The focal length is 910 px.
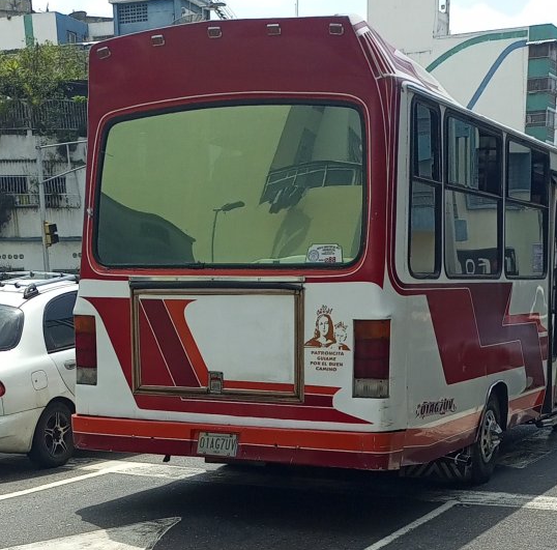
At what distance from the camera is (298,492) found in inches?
285

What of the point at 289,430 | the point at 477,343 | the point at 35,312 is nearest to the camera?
the point at 289,430

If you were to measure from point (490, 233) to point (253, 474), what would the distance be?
9.47ft

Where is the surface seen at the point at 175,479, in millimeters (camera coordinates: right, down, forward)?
(-887, 1756, 7822)

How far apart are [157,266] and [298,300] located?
1.14 metres

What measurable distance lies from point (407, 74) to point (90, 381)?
320 centimetres

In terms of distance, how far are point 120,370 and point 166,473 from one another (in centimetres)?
181

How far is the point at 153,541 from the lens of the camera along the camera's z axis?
5.91m

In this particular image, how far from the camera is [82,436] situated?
21.9ft

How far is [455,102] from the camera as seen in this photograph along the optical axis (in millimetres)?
7079

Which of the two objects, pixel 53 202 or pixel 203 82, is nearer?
pixel 203 82

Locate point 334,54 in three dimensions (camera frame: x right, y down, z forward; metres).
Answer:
(0.37, -1.46, 6.01)

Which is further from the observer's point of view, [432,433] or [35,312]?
[35,312]

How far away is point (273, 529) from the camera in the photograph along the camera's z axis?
619 centimetres

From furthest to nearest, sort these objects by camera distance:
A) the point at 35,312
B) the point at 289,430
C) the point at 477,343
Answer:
the point at 35,312
the point at 477,343
the point at 289,430

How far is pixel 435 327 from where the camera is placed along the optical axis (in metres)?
6.35

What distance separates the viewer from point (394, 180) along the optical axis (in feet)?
19.4

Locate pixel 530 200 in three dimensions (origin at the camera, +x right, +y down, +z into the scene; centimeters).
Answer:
(233, -69, 835)

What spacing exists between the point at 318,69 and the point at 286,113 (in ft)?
1.18

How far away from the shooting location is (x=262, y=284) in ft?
19.9

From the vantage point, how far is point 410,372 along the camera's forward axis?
236 inches

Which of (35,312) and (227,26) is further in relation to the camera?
(35,312)

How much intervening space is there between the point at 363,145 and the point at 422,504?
2806mm
